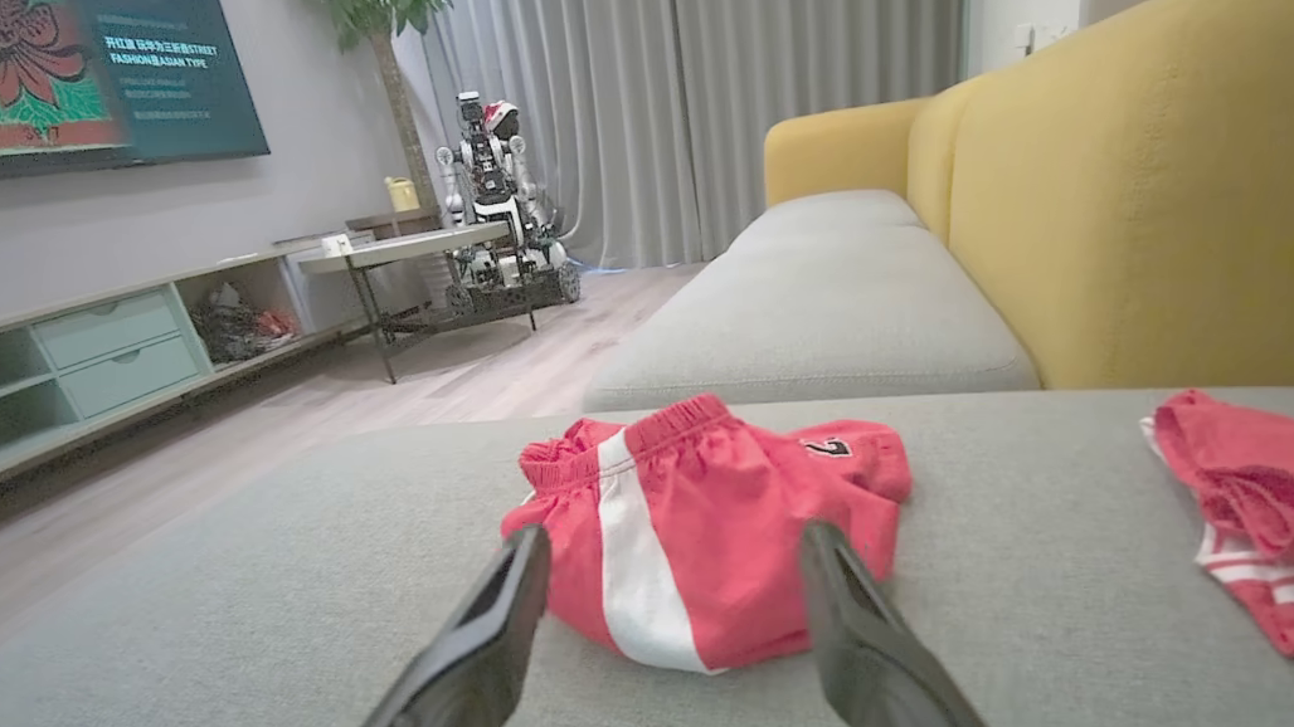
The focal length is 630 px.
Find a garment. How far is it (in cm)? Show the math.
Pixel: (677, 498)
Endpoints: (678, 668), (723, 405)
Size in pixels = sqrt((723 - 678)^2 + (668 - 405)^2) = 267 px
Physical size ≈ 11.9 cm
Distance from the camera = focal length * physical size / size in pixels = 630 * 11.9 / 267 = 28.1 cm
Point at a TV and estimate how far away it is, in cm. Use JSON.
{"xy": [50, 77], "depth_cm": 194.5}
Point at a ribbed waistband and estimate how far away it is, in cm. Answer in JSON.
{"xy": [677, 420], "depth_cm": 29.1}
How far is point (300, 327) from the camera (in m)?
2.542
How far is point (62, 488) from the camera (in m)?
1.853
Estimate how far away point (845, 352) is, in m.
0.750
